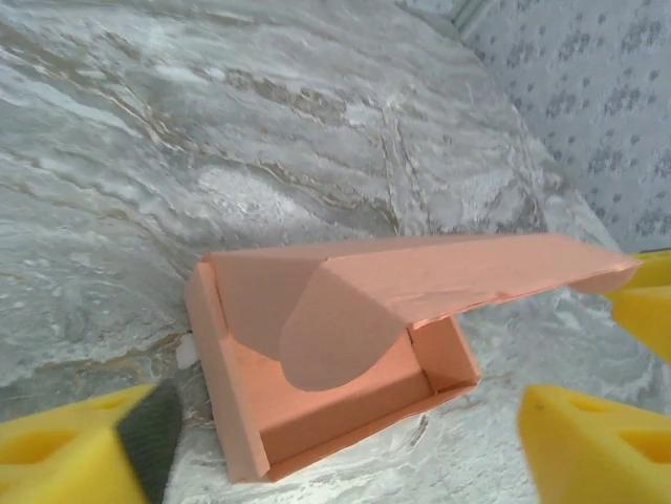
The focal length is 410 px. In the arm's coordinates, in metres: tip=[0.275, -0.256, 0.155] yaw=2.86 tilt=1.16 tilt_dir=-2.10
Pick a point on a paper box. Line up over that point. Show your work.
Paper box: at (329, 341)
Spot straight below the gripper: (200, 484)
Error right in the picture ~ -0.002 m
Error up in the picture ~ 0.018 m
Picture right, in the arm's axes = (cos(yaw), sin(yaw)) = (cos(2.86), sin(2.86)) = (-0.961, 0.278)
Picture up, in the arm's axes = (-sin(yaw), cos(yaw)) = (-0.278, -0.961)
Move = error right * picture right + error up * picture up = -0.002 * (-0.961, 0.278) + 0.018 * (-0.278, -0.961) = (-0.003, -0.018) m
Target = tip + move = (0.275, -0.256) + (-0.003, -0.018) = (0.272, -0.274) m
Distance to move = sqrt((-0.003)**2 + (-0.018)**2) = 0.018 m
Lined up to begin with (within 0.02 m)? 0.018 < 0.02, so yes
